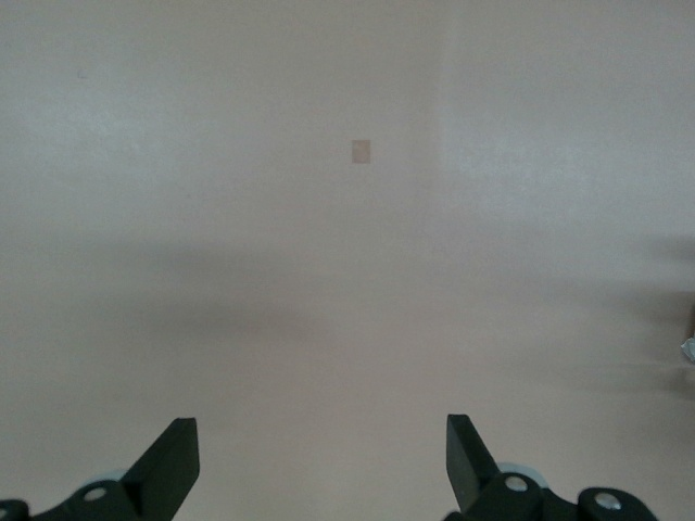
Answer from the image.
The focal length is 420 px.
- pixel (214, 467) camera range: 614 mm
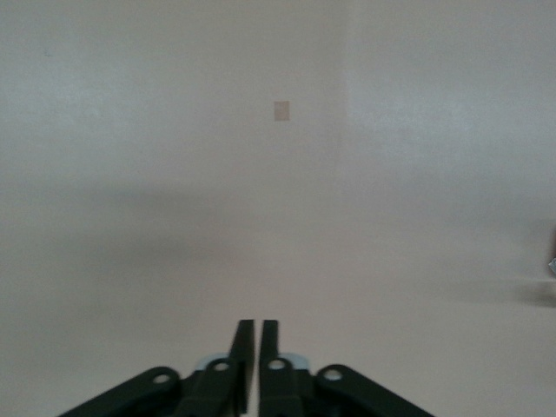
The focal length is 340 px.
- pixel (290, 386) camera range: 103 mm
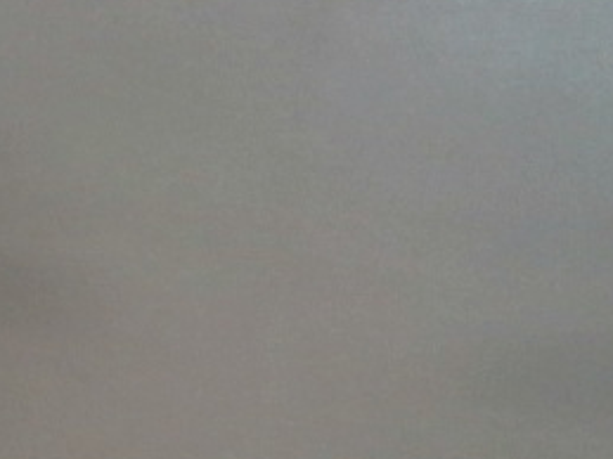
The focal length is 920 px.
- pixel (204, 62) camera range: 549 mm
